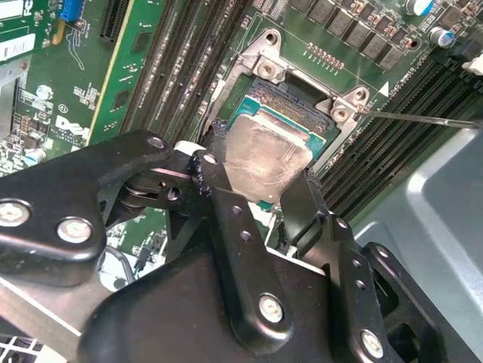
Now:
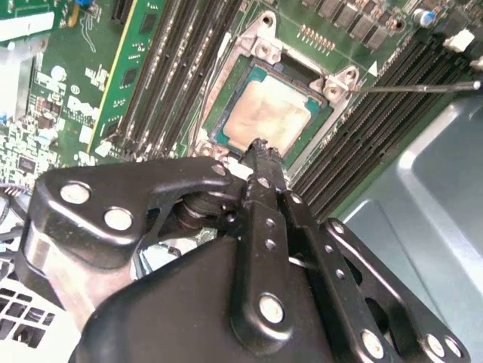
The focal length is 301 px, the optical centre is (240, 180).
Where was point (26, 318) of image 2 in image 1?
[14, 344]
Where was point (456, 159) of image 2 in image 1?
[471, 187]
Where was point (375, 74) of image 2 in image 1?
[386, 94]
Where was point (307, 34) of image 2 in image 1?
[314, 52]
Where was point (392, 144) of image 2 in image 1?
[402, 166]
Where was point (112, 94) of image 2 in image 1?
[102, 116]
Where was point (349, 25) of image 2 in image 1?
[361, 43]
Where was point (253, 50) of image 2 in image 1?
[255, 69]
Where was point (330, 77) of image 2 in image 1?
[338, 98]
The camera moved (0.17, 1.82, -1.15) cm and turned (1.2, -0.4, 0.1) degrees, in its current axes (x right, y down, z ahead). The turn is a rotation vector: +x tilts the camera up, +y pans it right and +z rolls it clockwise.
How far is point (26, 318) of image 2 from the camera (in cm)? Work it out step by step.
In image 1: (14, 344)
Lens distortion: small
With the camera's turn undone = (14, 344) rotated by (-1.2, 0.4, -0.1) degrees = (15, 352)
Parallax in y = 352 - 318 = 34 px
Pixels from centre = 352 - 180 = 172 px
Depth = (focal length * move down - pixels from centre * move ahead) / parallax = (301 * 1.82 - 172 * (-1.15)) / 34 = (547.82 - (-197.8)) / 34 = 745.62 / 34 = 21.9 cm
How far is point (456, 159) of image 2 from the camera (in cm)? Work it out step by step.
In image 1: (471, 187)
Lens distortion: small
With the camera's turn undone = (471, 187) rotated by (-1.2, 0.4, -0.1) degrees = (475, 193)
Parallax in y = 193 - 159 = 34 px
Pixels from centre = 193 - 180 = 13 px
Depth = (focal length * move down - pixels from centre * move ahead) / parallax = (301 * 1.82 - 13 * (-1.15)) / 34 = (547.82 - (-14.95)) / 34 = 562.77 / 34 = 16.6 cm
